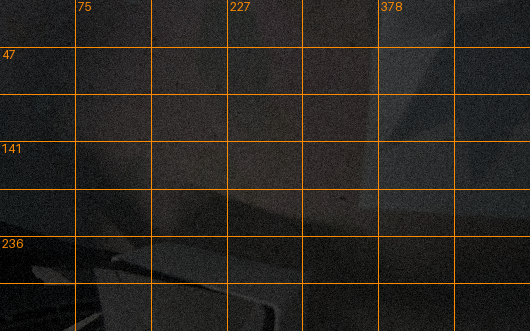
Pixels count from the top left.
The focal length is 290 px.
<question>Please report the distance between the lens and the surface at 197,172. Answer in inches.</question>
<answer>About 5.1 inches.</answer>
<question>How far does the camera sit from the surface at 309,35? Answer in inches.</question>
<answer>About 4.3 inches.</answer>
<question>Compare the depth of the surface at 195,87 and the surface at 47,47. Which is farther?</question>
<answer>The surface at 47,47.</answer>
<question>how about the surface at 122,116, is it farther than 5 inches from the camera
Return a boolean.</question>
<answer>True</answer>
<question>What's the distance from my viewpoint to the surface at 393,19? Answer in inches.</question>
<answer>About 3.1 inches.</answer>
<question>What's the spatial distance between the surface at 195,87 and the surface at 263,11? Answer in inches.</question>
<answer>About 1.5 inches.</answer>
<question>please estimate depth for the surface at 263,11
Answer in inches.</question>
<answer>About 4.6 inches.</answer>
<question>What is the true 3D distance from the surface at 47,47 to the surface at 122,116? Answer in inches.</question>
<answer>About 3.2 inches.</answer>
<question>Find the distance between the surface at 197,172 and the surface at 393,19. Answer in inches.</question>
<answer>About 3.4 inches.</answer>
